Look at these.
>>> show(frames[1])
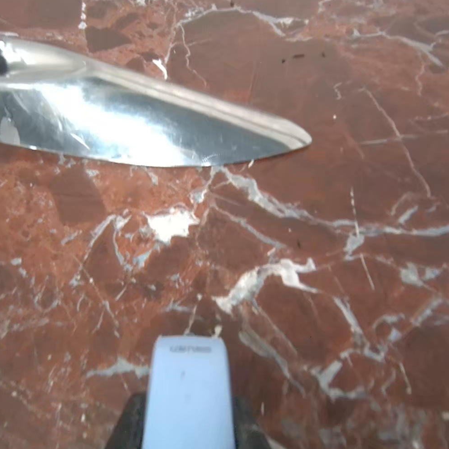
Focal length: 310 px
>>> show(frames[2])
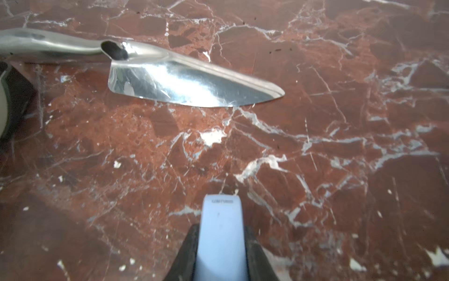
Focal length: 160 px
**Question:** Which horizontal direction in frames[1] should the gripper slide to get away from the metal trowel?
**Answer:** Right

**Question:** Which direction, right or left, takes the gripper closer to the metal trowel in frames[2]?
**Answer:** Left

